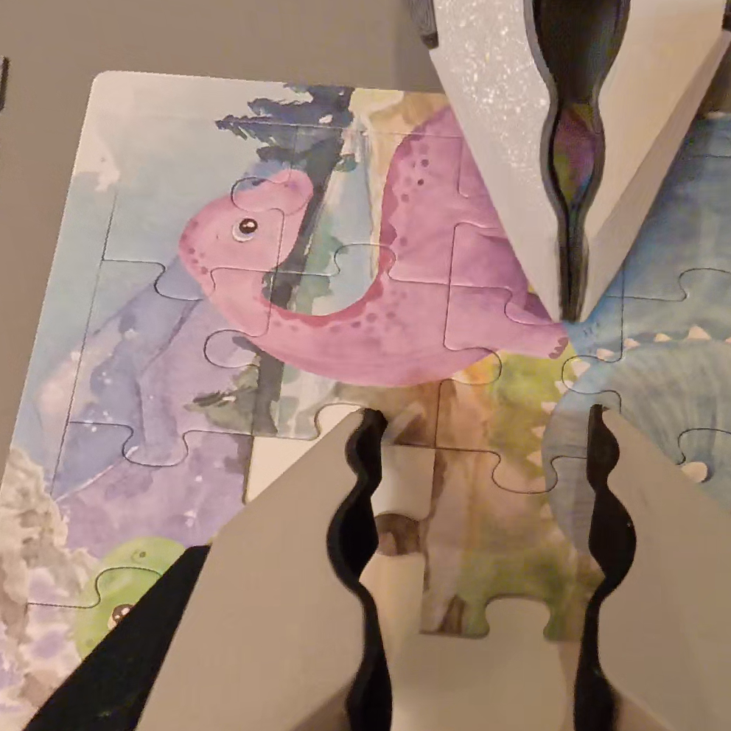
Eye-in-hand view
What is the distance between the camera and point <60, 79>?
21.6 cm

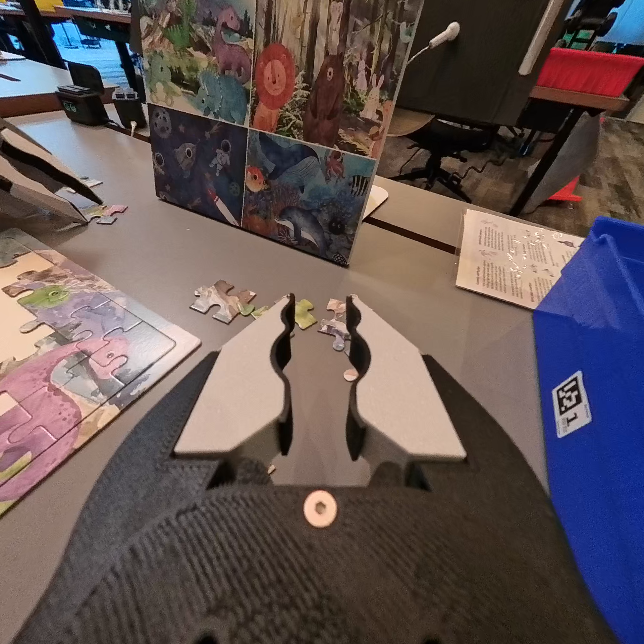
What is the distance between the camera and point <194, 294>?
27.1 cm

